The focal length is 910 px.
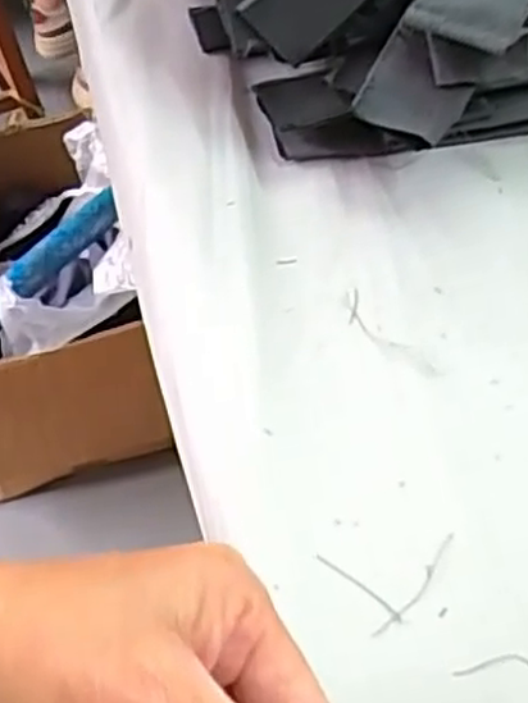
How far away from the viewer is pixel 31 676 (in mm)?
195

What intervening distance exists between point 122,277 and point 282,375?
62.0cm

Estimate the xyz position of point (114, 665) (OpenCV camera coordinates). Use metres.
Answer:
(-0.033, 0.069, 0.199)

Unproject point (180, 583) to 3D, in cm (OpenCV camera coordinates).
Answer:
(-2.0, 5.6, 22.0)

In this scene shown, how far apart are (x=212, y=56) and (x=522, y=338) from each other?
0.234m

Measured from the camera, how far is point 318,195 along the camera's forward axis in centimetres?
44.0

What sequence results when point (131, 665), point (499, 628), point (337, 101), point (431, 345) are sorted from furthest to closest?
point (337, 101), point (431, 345), point (499, 628), point (131, 665)

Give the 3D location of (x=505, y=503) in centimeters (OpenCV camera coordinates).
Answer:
(8.7, 5.5, 34.3)

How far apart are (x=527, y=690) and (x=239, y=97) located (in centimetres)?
31.2

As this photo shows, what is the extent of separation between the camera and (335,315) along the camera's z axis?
1.290 ft

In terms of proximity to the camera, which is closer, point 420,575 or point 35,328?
point 420,575

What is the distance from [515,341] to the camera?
38.3cm

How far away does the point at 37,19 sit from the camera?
1582 millimetres

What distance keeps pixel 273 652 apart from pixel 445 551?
0.383ft

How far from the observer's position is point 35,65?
167.9 centimetres

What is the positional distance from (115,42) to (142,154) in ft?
0.356

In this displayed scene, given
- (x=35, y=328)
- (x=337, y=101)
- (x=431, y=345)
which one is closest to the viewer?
(x=431, y=345)

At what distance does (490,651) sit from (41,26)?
4.992 feet

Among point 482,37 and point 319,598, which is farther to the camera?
point 482,37

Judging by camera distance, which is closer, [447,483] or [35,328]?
[447,483]

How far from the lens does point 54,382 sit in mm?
984

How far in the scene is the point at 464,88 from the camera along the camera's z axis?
42.7 centimetres

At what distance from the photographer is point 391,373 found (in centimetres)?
37.6
